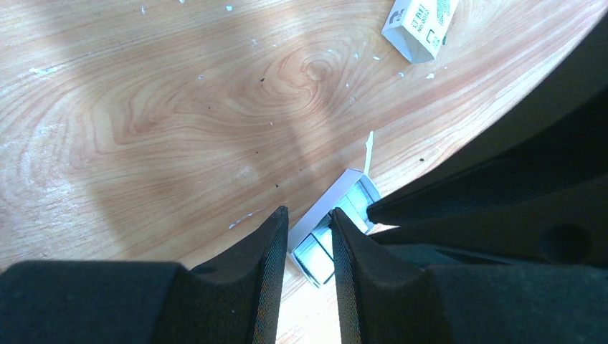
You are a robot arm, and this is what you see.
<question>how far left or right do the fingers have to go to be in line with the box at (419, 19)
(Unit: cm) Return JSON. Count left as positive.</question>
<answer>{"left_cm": -5.5}</answer>
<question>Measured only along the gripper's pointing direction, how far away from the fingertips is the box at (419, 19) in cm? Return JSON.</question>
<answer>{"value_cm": 8.2}</answer>
